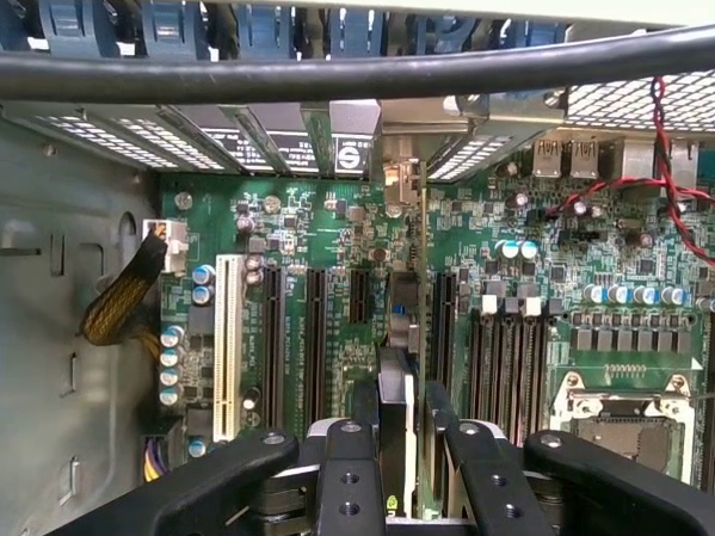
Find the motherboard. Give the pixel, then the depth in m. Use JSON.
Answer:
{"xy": [328, 217], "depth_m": 0.228}

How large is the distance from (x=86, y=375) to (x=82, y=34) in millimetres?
128

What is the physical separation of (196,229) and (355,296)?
0.083 m

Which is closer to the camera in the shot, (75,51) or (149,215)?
(75,51)

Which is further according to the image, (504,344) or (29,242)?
(504,344)

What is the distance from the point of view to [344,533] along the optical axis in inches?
2.81

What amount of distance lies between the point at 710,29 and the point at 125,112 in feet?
0.411

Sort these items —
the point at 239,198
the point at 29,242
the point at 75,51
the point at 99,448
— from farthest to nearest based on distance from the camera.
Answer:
1. the point at 239,198
2. the point at 99,448
3. the point at 29,242
4. the point at 75,51

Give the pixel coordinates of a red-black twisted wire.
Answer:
[670,184]

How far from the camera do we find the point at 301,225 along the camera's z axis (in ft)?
0.746

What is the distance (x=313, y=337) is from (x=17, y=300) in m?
0.118

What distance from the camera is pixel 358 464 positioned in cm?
9.4

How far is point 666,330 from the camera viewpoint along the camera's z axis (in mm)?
234

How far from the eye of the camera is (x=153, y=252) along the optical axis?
17.2 centimetres

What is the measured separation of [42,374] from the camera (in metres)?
0.152

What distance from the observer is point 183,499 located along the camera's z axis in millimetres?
82

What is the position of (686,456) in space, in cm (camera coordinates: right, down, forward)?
(16.9, 9.7, 23.6)

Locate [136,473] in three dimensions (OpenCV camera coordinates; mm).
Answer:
(-104, 97, 220)

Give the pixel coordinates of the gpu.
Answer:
(396, 432)

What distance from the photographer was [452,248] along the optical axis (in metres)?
0.230
